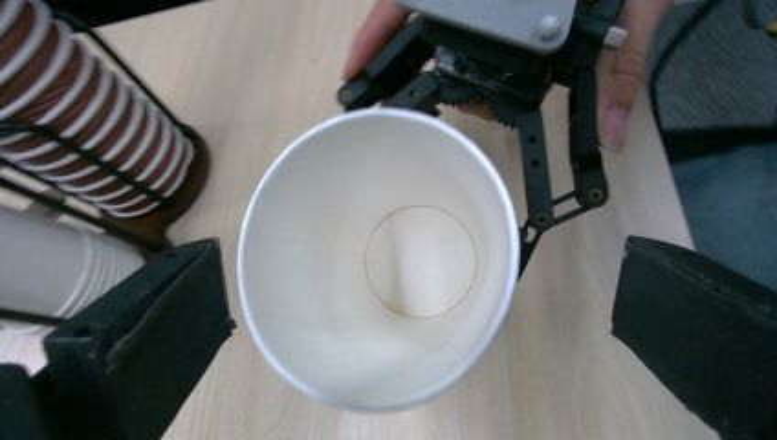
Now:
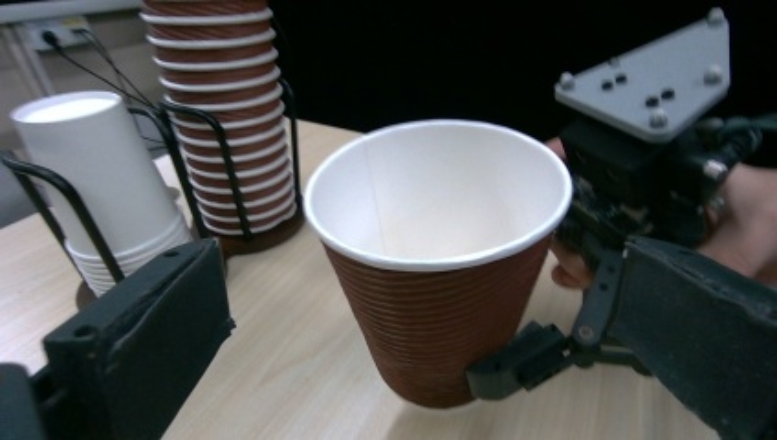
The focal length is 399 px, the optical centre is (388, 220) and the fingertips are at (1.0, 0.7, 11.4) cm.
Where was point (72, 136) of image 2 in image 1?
out of view
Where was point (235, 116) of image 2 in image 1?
[47, 102]
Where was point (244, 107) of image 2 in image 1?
[48, 84]
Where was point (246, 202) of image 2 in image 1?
[138, 176]
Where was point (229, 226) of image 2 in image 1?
[142, 204]
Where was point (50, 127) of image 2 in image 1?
out of view
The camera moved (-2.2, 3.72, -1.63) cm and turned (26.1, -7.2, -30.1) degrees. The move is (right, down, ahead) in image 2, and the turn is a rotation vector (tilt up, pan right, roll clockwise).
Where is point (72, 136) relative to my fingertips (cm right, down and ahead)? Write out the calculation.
Same point in image 1: out of view, so can't triangulate
Depth by eye ≈ 22.0 cm
Right of the camera ≈ -17.6 cm
Down from the camera ≈ -4.7 cm
From the fingertips = (right, down, depth) - fingertips = (-17.6, -4.7, 22.0) - (1.0, 0.7, 11.4) = (-18.6, -5.4, 10.6) cm
Between the fingers? no
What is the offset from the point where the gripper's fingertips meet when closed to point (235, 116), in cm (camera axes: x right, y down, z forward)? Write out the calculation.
Same point in image 1: (47, 102)
Lens distortion: small
Corrected for the turn = (47, 102) rotated by (-26.1, 7.2, 30.1) degrees = (195, 165)
Shift in y = 165 - 116 = 49 px
Pixels from centre = 165 - 220 = -55 px
Depth = (focal length × move down - pixels from centre × move ahead) / shift = (399 × 3.72 - (-55) × (-1.63)) / 49 = (1484.28 - 89.65) / 49 = 1394.63 / 49 = 28.5 cm
Right of the camera = (x - centre x) × depth / focal length = (235 - 388) × 28.5 / 399 = -10.9 cm
Down from the camera = (y - centre y) × depth / focal length = (116 - 220) × 28.5 / 399 = -7.4 cm
From the fingertips = (right, down, depth) - fingertips = (-10.9, -7.4, 28.5) - (1.0, 0.7, 11.4) = (-11.9, -8.1, 17.1) cm
Between the fingers? no
